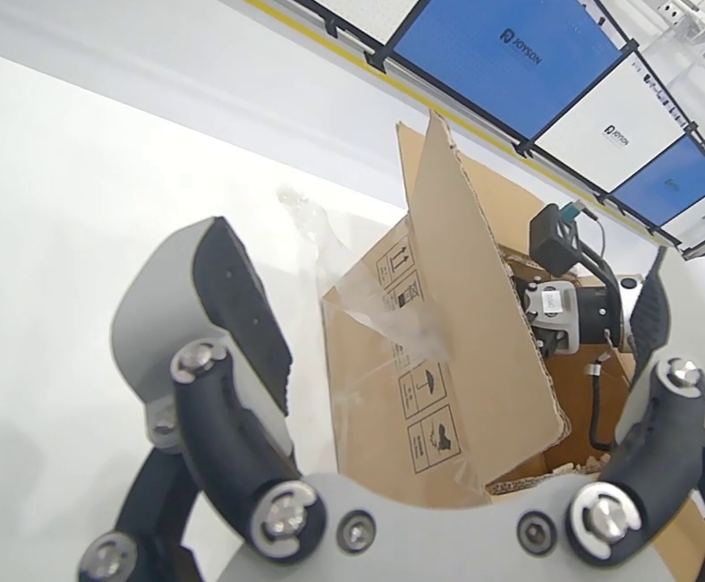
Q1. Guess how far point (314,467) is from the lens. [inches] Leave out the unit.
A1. 15.8

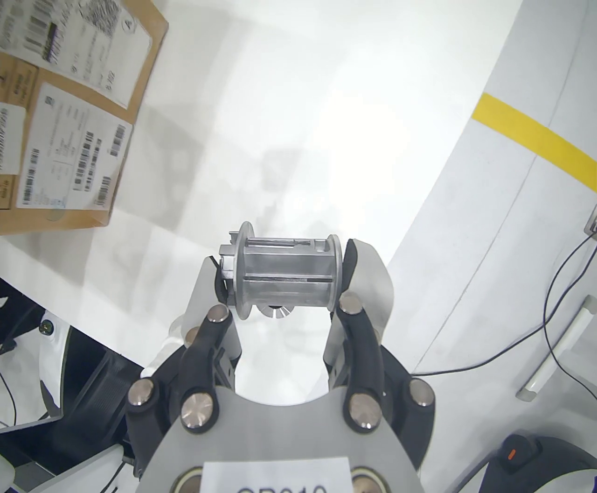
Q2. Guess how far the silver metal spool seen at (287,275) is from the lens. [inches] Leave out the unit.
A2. 4.4

